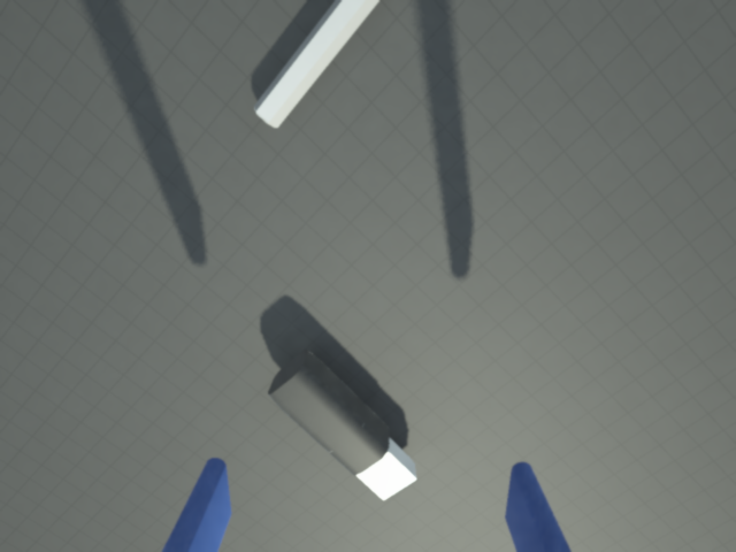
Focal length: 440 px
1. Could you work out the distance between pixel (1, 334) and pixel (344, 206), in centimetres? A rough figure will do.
12 centimetres.
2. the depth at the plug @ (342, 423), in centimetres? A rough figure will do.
14 centimetres.
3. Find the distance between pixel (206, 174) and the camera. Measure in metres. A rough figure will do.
0.13 metres.
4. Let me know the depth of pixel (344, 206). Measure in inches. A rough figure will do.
5 inches.
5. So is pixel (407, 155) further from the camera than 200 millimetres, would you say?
No.
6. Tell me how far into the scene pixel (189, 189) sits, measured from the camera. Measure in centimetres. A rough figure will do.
13 centimetres.
